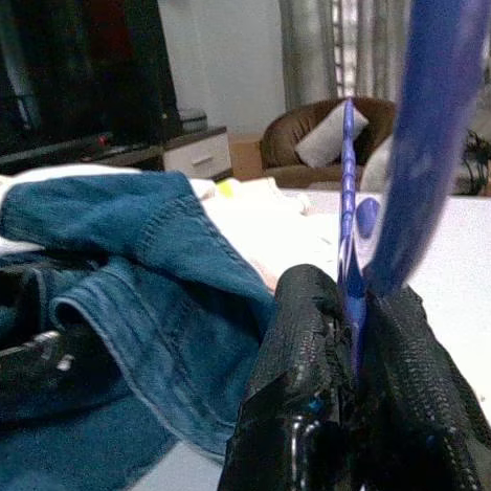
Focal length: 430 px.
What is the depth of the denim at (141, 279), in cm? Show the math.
True size ~ 18.2 cm
Edges: (100, 177), (211, 454)
Size in pixels = sqrt((211 - 100)**2 + (454 - 177)**2) = 298 px
Distance from the camera = focal length * true size / size in pixels = 430 * 18.2 / 298 = 26.3 cm
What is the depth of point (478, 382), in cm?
26.8
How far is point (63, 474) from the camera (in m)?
0.234
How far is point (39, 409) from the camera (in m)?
0.243
